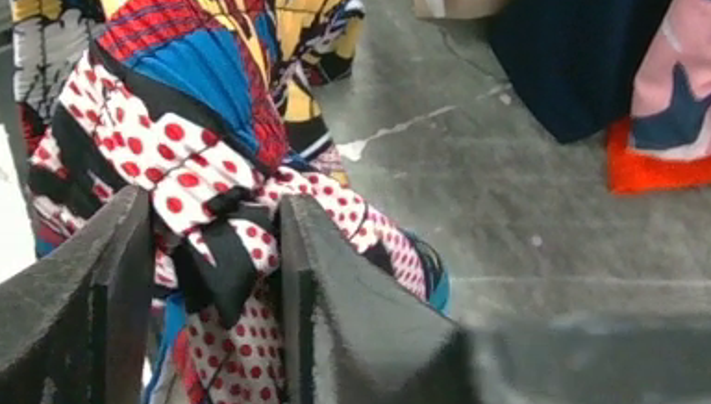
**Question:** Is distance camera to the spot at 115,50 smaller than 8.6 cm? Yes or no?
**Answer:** no

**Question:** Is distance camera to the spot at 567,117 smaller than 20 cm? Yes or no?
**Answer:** no

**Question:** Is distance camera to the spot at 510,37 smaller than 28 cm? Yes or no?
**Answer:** no

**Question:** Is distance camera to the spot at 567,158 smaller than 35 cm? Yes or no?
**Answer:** no

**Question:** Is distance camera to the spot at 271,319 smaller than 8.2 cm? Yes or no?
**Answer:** no

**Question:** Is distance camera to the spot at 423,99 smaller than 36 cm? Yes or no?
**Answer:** no

